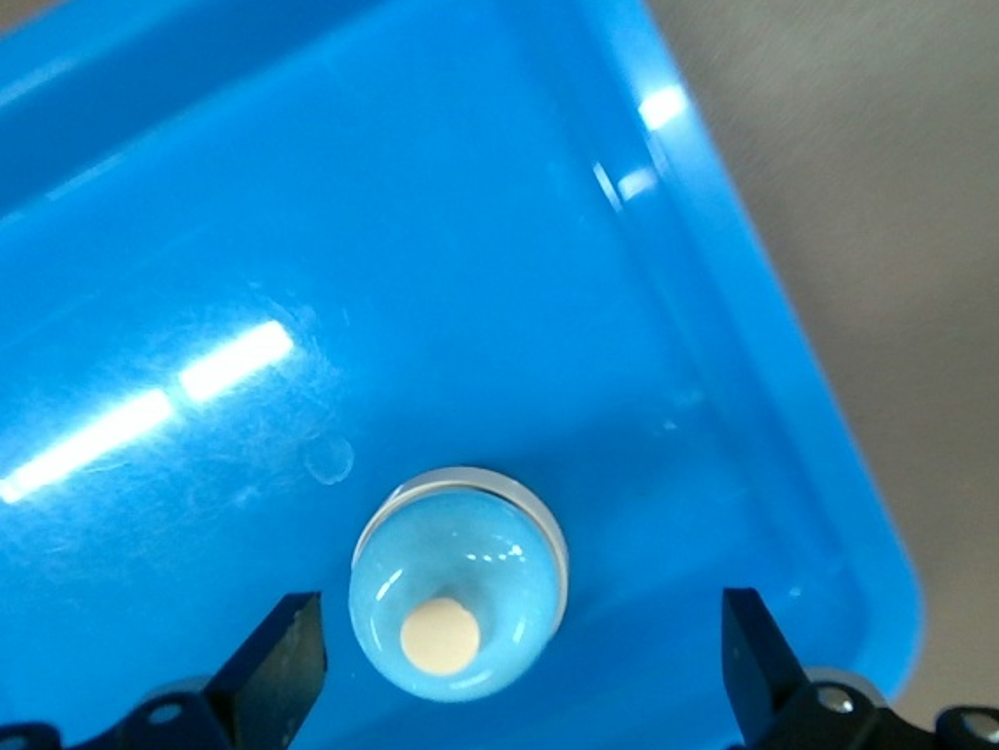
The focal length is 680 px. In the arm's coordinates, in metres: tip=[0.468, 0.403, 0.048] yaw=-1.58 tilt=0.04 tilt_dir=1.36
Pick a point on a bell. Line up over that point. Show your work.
Bell: at (459, 587)
Spot straight below the gripper: (529, 565)
Error right in the picture ≈ -0.018 m
Error up in the picture ≈ -0.002 m
Picture right, in the arm's axes = (cos(yaw), sin(yaw)) = (cos(-1.58), sin(-1.58)) = (-0.009, -1.000)
Picture up, in the arm's axes = (-sin(yaw), cos(yaw)) = (1.000, -0.009)
Move = error right × picture right + error up × picture up = -0.018 × (-0.009, -1.000) + (-0.002) × (1.000, -0.009) = (-0.002, 0.018) m
New position = tip + move = (0.468, 0.403) + (-0.002, 0.018) = (0.466, 0.421) m
Length of the move = √((-0.002)² + 0.018²) = 0.018 m
Lined up to begin with (within 0.02 m)? 0.018 < 0.02, so yes
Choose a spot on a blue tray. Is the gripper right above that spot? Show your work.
Blue tray: at (160, 195)
Spot straight below the gripper: (529, 565)
Error right in the picture ≈ -0.109 m
Error up in the picture ≈ 0.105 m
Picture right, in the arm's axes = (cos(yaw), sin(yaw)) = (cos(-1.58), sin(-1.58)) = (-0.009, -1.000)
Picture up, in the arm's axes = (-sin(yaw), cos(yaw)) = (1.000, -0.009)
Move = error right × picture right + error up × picture up = -0.109 × (-0.009, -1.000) + 0.105 × (1.000, -0.009) = (0.106, 0.108) m
New position = tip + move = (0.468, 0.403) + (0.106, 0.108) = (0.574, 0.511) m
Length of the move = √(0.106² + 0.108²) = 0.151 m
Lined up (within 0.02 m)? 0.151 ≥ 0.02, so no
